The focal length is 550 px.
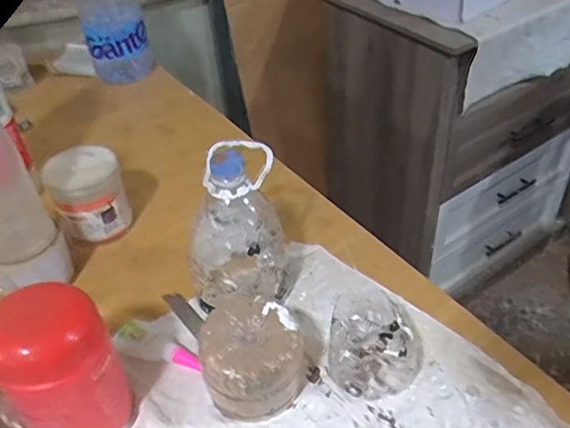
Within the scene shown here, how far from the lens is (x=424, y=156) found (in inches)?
47.14

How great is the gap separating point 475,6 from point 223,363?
3.237 ft

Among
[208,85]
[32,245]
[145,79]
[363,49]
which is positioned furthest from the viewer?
[208,85]

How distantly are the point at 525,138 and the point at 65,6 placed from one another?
1.072m

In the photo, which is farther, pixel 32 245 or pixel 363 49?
pixel 363 49

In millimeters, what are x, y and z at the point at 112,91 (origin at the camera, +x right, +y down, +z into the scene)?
(-300, -212, 970)

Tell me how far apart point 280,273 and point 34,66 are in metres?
0.781

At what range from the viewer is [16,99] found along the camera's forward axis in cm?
95.1

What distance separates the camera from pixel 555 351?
1.469m

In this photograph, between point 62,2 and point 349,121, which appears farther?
point 349,121

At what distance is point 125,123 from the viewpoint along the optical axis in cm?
89.4

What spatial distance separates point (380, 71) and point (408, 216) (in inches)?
13.99

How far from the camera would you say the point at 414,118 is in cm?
120.5

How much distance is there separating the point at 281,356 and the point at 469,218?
105.9 centimetres

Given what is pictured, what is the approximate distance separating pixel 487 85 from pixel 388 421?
0.834 meters

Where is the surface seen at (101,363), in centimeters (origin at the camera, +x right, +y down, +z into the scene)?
(-14.0, 11.4, 42.6)

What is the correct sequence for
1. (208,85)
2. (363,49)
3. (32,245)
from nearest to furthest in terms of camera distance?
1. (32,245)
2. (363,49)
3. (208,85)

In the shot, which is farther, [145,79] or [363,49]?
[363,49]

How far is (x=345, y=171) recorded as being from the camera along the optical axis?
1.488 metres

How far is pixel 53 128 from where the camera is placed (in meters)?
0.881

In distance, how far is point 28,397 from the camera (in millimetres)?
406

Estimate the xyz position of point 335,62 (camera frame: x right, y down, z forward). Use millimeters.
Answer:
(119, -360, 1300)

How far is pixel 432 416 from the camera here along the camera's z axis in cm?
47.3
